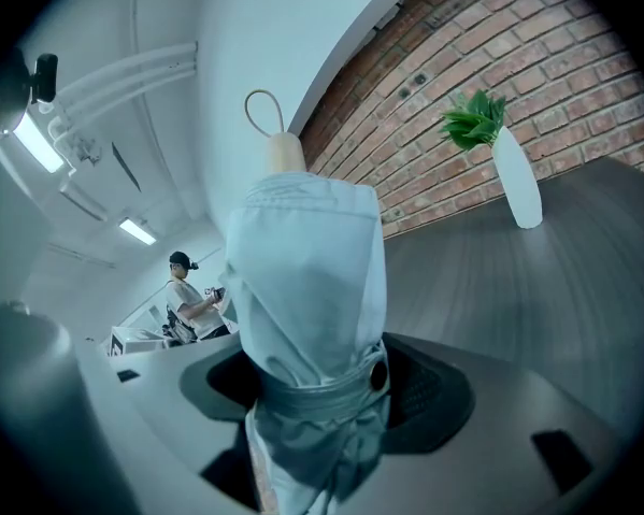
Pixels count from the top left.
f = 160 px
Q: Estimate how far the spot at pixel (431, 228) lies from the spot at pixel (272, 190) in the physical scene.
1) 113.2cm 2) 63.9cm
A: 2
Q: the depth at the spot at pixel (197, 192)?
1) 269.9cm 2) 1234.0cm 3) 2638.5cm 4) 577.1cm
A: 1
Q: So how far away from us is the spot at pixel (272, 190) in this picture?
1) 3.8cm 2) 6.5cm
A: 2
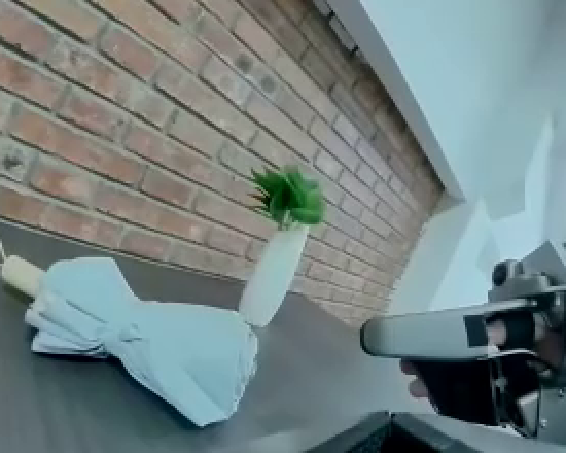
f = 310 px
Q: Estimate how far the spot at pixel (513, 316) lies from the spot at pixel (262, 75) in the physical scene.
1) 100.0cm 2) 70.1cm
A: 2
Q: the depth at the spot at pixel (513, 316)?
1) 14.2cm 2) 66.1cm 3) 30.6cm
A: 1
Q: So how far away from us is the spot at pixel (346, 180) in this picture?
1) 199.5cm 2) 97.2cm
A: 2
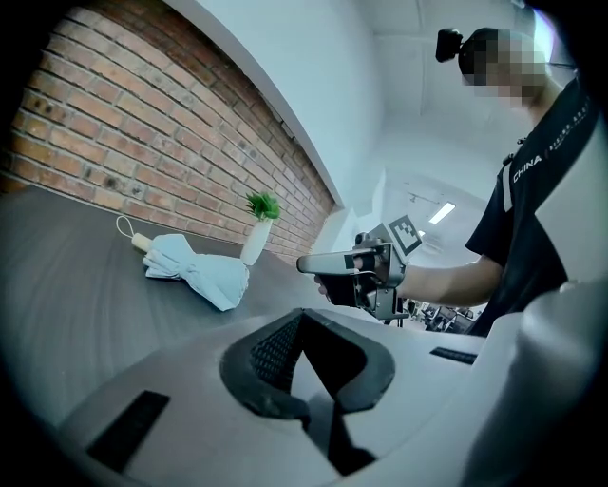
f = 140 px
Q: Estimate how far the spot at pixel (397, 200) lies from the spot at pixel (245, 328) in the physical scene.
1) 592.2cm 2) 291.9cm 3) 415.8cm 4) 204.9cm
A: 3
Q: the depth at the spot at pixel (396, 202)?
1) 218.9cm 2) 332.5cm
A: 2
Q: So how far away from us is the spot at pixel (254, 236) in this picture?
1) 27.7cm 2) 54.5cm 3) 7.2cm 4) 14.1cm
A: 2
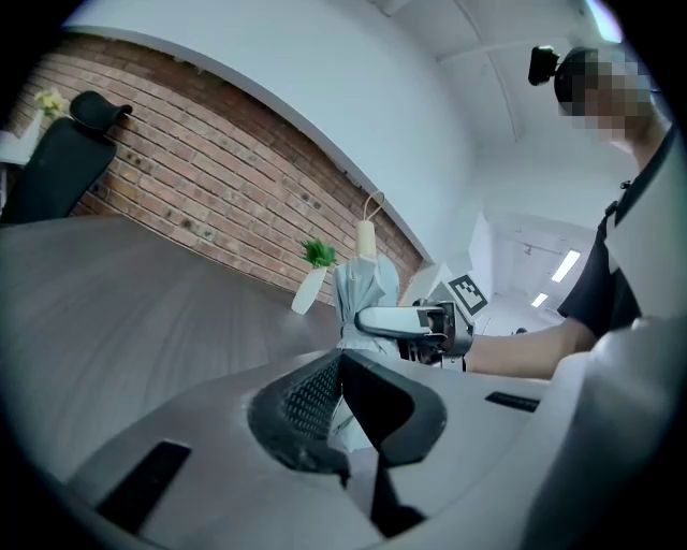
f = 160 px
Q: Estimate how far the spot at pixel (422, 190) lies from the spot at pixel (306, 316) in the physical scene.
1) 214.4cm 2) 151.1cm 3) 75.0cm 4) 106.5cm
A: 4
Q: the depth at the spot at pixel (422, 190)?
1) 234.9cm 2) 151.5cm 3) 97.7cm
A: 3
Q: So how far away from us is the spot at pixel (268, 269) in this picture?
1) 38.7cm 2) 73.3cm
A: 2
